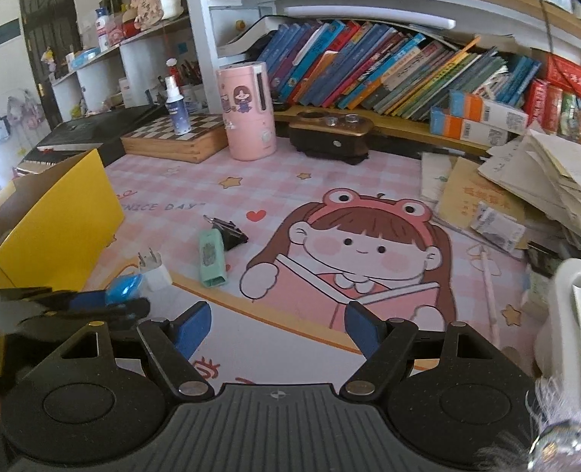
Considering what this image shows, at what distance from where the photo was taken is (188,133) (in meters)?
0.49

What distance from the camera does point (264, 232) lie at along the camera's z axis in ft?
1.05

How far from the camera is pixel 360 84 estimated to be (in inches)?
19.01

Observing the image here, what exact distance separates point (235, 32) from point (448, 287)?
2.314ft

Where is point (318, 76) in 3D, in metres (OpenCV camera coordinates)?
(0.061, -0.325, 0.512)

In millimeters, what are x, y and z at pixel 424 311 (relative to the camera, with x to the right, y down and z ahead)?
(118, 66, 223)

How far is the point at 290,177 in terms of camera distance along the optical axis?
0.41 meters

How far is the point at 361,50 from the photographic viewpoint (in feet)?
1.44

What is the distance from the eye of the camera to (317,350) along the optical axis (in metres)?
0.21

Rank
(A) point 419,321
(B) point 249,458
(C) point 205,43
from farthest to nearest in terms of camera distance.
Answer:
1. (C) point 205,43
2. (A) point 419,321
3. (B) point 249,458

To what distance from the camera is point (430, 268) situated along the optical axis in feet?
0.85

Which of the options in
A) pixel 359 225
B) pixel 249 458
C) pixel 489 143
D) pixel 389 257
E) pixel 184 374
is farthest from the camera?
pixel 489 143

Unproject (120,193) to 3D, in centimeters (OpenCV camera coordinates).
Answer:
(-30.2, -7.7, 43.9)

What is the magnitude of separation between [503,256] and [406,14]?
403 millimetres

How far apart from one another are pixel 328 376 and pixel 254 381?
5.6 centimetres

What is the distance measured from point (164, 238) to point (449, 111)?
1.599 ft

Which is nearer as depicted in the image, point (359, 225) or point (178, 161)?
point (359, 225)

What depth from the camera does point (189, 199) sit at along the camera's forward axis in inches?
15.43

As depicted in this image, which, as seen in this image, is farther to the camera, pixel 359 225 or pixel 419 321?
pixel 359 225

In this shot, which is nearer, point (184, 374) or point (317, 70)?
point (184, 374)

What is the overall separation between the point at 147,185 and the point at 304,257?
324 mm

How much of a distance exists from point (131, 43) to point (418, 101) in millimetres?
851

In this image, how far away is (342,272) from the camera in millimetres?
267
